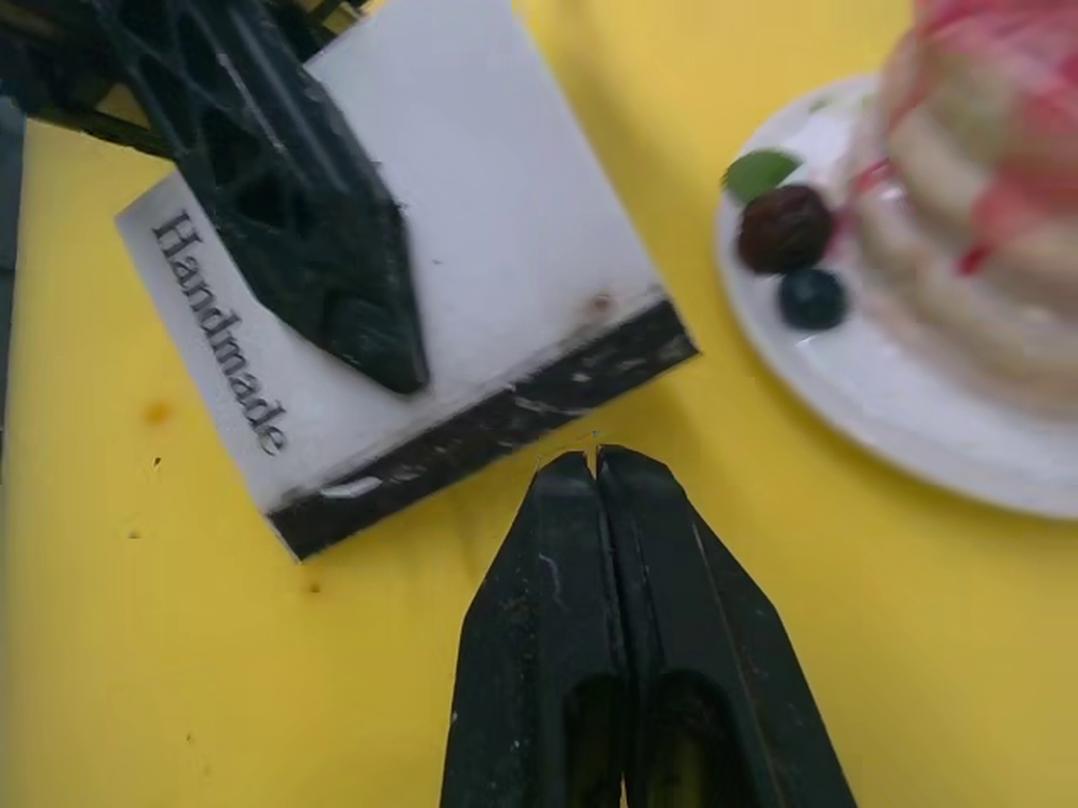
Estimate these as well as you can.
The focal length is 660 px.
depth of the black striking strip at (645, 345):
98 millimeters
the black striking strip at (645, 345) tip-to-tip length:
74 millimeters
